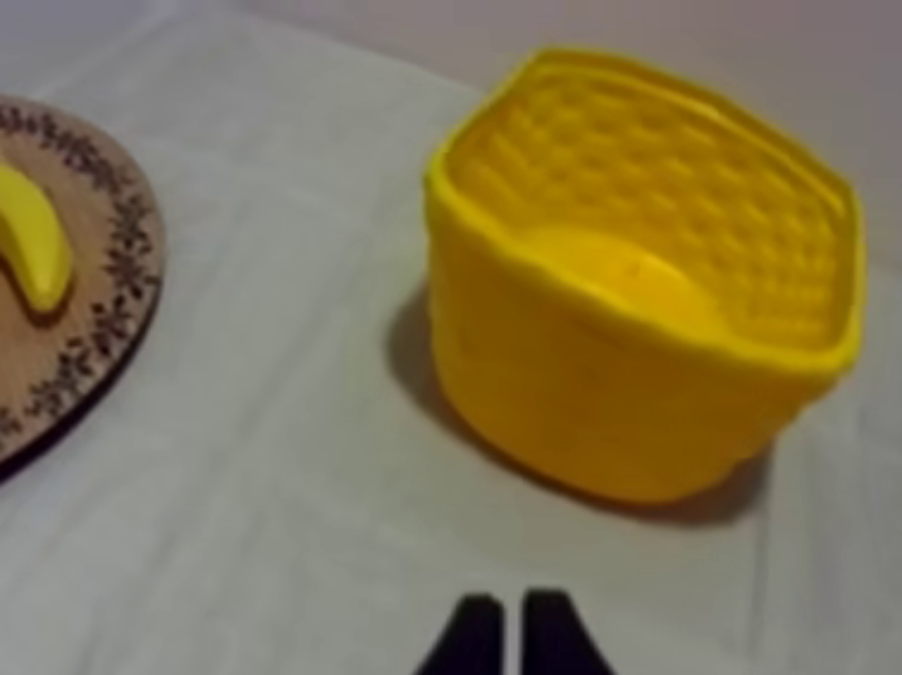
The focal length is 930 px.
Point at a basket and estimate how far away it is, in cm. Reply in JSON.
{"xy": [647, 232], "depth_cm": 50.7}
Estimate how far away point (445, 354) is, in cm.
37.2
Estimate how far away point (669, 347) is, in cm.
31.2
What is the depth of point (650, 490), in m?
0.38
